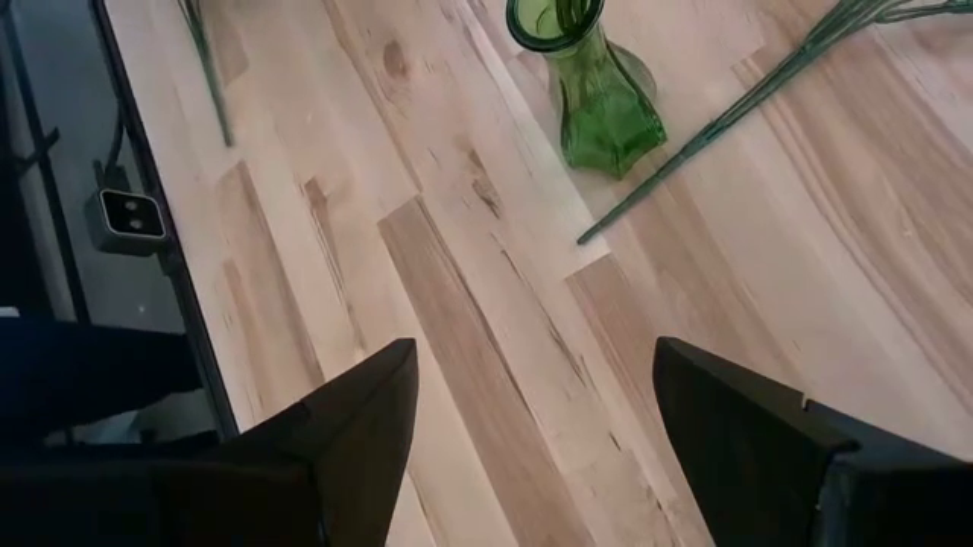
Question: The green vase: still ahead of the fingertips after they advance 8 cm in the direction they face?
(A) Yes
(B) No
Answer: (A)

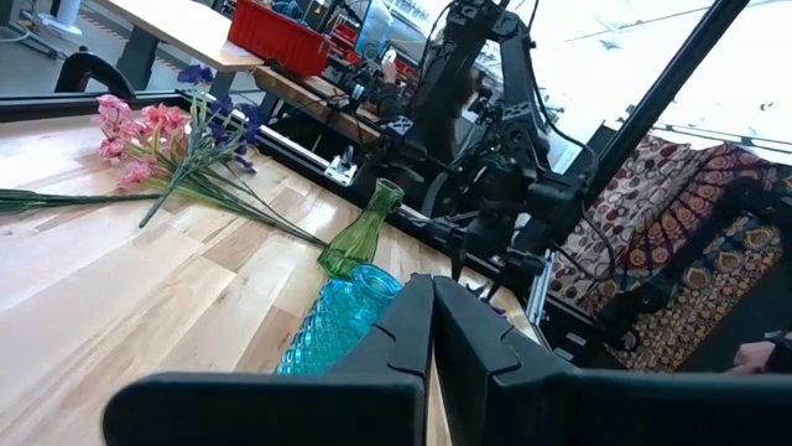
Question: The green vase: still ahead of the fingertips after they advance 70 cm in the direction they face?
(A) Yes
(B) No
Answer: (B)

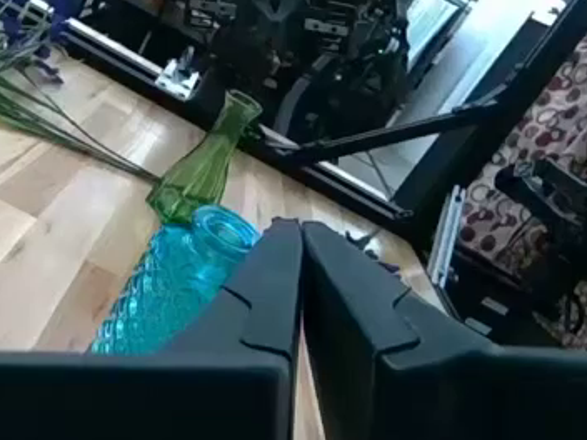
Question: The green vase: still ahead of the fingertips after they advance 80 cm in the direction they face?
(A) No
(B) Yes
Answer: (A)

